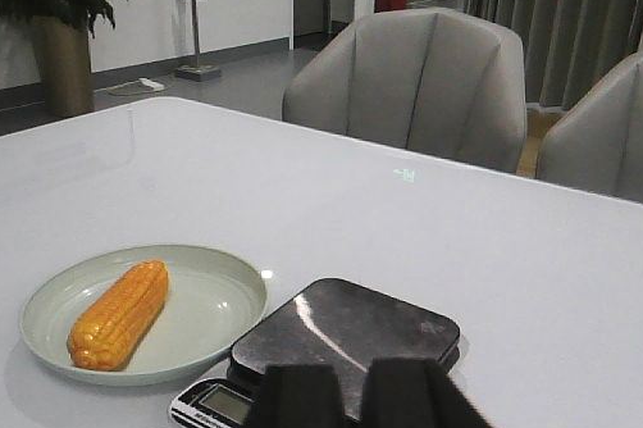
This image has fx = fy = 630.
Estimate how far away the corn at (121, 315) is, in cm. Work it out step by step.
True size ~ 4.4 cm
Opposite edges: (98, 300), (146, 331)
Apparent size = sqrt((146 - 98)**2 + (331 - 300)**2) = 57 px
Depth = focal length * true size / apparent size = 630 * 4.4 / 57 = 48.6 cm
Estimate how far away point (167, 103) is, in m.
1.170
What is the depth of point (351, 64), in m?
1.267
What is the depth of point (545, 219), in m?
0.774
